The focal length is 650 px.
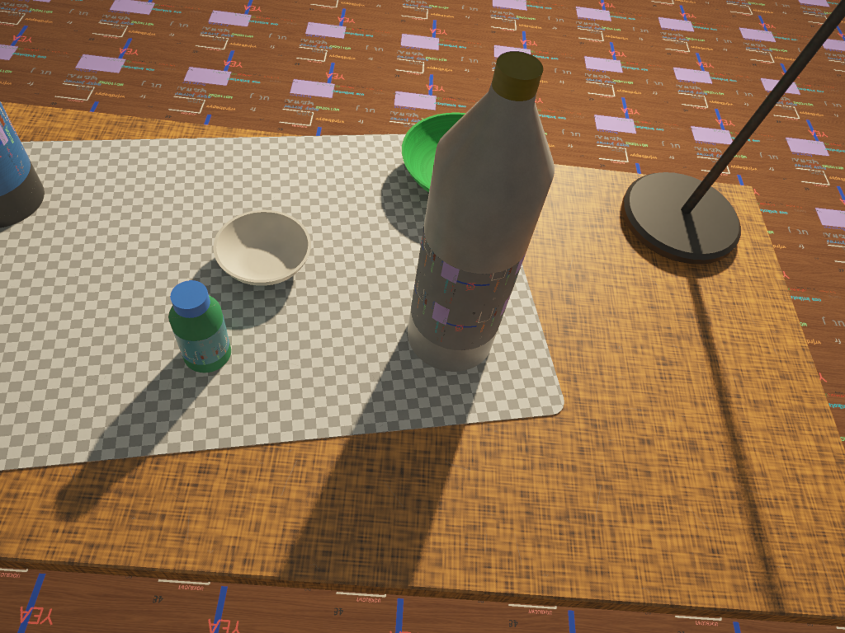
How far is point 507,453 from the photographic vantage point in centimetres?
59.5

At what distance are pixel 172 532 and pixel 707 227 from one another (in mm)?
655

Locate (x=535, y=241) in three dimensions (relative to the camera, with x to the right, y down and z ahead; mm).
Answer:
(130, -87, 750)

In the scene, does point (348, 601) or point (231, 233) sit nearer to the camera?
point (231, 233)

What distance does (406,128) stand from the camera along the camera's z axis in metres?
1.909

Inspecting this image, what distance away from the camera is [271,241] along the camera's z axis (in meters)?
0.700

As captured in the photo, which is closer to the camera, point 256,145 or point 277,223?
point 277,223

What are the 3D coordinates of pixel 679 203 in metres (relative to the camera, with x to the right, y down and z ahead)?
(0.312, -0.138, 0.786)

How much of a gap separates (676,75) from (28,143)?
207.0cm

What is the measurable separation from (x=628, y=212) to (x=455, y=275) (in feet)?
1.142

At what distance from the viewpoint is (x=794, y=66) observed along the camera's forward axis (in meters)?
0.637

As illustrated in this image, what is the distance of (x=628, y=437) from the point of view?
0.618 m

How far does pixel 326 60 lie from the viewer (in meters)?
2.054

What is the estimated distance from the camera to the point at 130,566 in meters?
0.507

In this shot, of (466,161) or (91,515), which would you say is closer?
(466,161)

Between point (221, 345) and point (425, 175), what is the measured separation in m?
0.331

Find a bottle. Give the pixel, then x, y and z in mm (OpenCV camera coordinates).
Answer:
[480, 218], at (41, -69, 460)

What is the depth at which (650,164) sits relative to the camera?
1.933 meters
